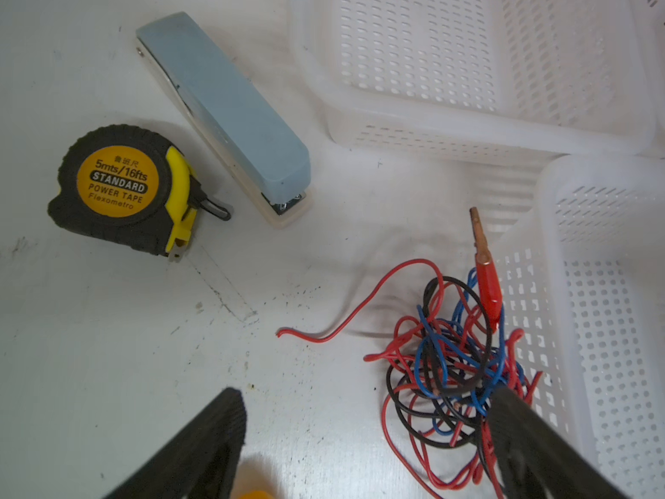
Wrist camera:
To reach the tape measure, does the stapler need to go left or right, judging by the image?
Left.
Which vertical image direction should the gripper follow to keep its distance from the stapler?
Down.
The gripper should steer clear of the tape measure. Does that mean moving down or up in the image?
Down.
